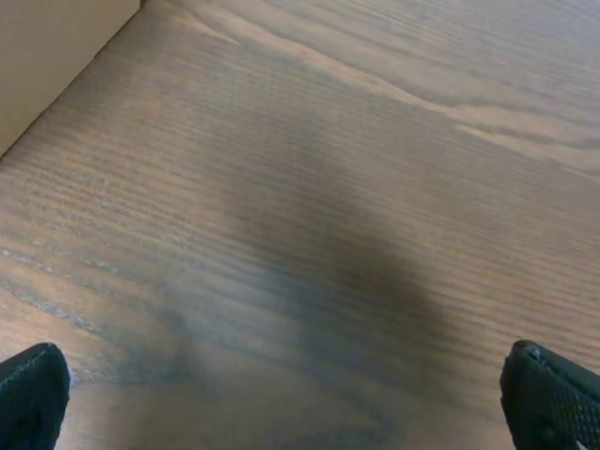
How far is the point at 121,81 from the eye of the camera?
0.718 feet

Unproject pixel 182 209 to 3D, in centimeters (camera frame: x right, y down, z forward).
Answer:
(-5.2, -0.7, 19.7)

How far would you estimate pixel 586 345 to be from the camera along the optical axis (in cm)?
23.0

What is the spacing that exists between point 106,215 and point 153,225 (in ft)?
0.065

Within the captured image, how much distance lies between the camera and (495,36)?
34.1 centimetres

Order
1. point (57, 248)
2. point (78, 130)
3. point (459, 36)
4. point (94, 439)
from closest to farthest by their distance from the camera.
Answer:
point (94, 439) < point (57, 248) < point (78, 130) < point (459, 36)

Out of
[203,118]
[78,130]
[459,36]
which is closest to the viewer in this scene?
[78,130]

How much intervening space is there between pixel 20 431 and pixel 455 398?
167 millimetres

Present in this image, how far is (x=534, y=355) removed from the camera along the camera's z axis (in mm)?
86

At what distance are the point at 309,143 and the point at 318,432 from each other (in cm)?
13.8

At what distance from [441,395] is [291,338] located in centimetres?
6.9

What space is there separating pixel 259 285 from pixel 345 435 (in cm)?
6.7

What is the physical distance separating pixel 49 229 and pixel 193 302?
6.5 centimetres

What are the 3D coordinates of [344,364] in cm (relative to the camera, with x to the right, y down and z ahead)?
(1.8, 5.8, 18.8)

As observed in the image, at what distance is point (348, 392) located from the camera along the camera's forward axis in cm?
18.3

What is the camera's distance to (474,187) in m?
0.258

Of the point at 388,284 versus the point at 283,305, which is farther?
the point at 388,284

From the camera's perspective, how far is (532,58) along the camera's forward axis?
341mm

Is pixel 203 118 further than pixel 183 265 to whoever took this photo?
Yes

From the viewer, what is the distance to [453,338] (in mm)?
209

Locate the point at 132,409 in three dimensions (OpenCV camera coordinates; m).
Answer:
(-0.059, 0.065, 0.156)

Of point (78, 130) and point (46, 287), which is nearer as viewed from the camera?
point (46, 287)

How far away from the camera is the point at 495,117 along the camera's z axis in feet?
0.965
